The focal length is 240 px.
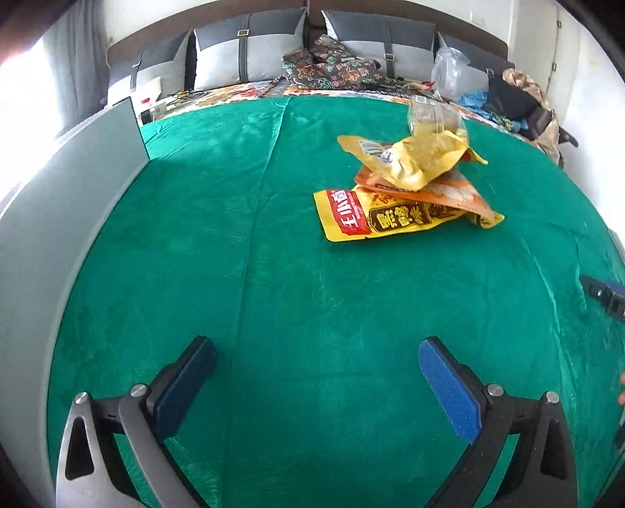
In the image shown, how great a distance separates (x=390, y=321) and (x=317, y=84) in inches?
34.07

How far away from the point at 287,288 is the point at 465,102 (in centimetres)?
129.6

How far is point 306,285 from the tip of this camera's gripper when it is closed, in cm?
2.6

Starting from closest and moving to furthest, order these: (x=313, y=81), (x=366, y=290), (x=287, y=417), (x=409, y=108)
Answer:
1. (x=287, y=417)
2. (x=366, y=290)
3. (x=409, y=108)
4. (x=313, y=81)

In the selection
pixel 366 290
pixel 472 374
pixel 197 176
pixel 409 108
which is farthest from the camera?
pixel 409 108

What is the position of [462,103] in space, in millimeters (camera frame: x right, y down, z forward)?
(715, -800, 793)

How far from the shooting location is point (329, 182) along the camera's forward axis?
0.622ft

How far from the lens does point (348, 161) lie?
0.696 feet

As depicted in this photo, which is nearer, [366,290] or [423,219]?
[366,290]

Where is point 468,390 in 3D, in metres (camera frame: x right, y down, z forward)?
(0.052, 0.041, 0.062)

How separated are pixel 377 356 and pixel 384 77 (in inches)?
36.25

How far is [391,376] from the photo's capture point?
10.1cm

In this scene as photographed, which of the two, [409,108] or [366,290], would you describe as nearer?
[366,290]

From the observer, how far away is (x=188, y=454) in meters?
0.075

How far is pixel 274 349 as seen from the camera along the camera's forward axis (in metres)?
0.110

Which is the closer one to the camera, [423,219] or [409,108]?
[423,219]

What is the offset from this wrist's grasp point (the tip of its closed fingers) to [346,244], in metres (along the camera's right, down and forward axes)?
(0.020, -0.050, 0.019)

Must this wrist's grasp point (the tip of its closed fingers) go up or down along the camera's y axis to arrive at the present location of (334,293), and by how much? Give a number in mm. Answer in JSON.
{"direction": "up", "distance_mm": 21}

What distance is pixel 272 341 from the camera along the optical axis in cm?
11.2

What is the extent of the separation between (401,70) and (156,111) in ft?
3.505

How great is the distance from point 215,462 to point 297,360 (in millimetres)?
65

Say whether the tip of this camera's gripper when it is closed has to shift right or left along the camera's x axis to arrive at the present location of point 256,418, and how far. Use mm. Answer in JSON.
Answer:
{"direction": "left", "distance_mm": 26}

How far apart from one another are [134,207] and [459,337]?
28.0 cm

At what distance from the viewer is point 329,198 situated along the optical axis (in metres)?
0.166

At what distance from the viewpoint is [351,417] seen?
3.56 inches

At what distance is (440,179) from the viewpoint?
154 millimetres

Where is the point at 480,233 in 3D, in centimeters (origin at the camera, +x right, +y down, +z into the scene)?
(13.4, -2.9, 15.9)
